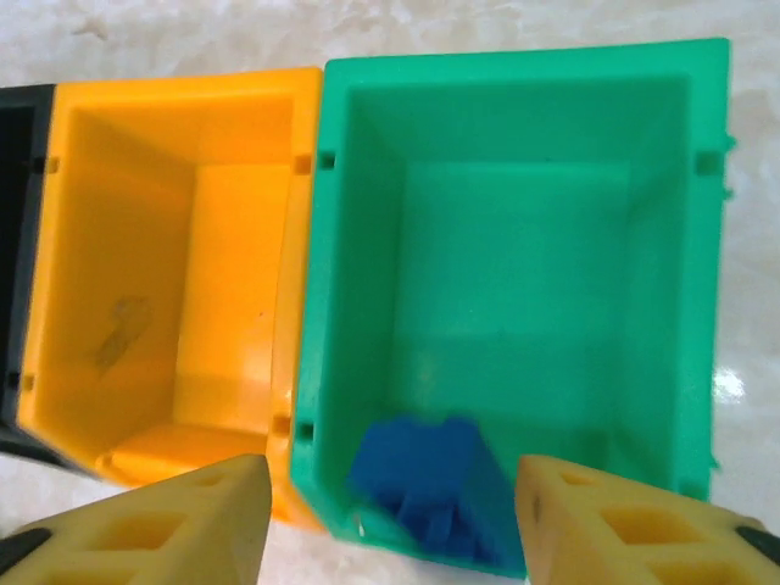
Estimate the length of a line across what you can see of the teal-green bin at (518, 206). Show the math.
Real size ≈ 11.8 cm
Edges: (308, 283), (714, 306)
Apparent size = √((714 - 308)² + (306 - 283)²) = 407 px
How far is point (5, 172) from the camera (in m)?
0.21
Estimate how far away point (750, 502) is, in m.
0.19
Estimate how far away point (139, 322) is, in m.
0.23
